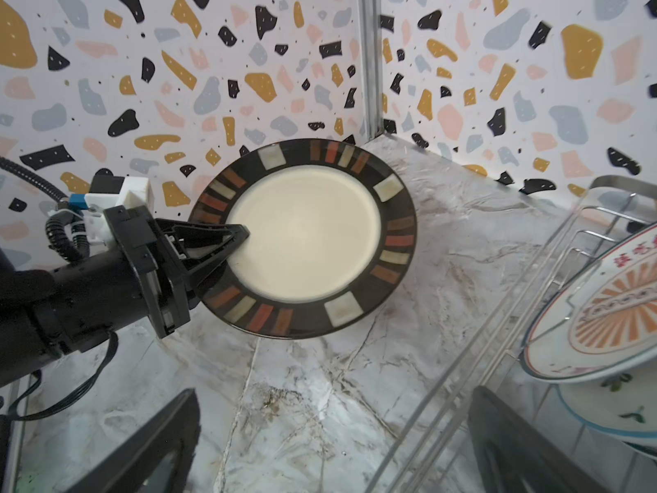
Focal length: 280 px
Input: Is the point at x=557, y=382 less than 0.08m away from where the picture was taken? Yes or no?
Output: No.
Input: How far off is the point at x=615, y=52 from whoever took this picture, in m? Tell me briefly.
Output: The point at x=615, y=52 sits 0.310m from the camera.
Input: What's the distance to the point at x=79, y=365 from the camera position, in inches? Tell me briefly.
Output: Along the camera's viewing axis, the point at x=79, y=365 is 14.5in out.
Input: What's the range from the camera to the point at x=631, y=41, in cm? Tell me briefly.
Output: Seen from the camera, the point at x=631, y=41 lies at a depth of 29.6cm.
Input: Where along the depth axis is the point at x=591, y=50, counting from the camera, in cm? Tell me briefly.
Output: The point at x=591, y=50 sits 32.5cm from the camera.
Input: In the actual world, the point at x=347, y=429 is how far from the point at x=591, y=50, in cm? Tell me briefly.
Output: The segment joining the point at x=347, y=429 and the point at x=591, y=50 has a length of 49.5cm.
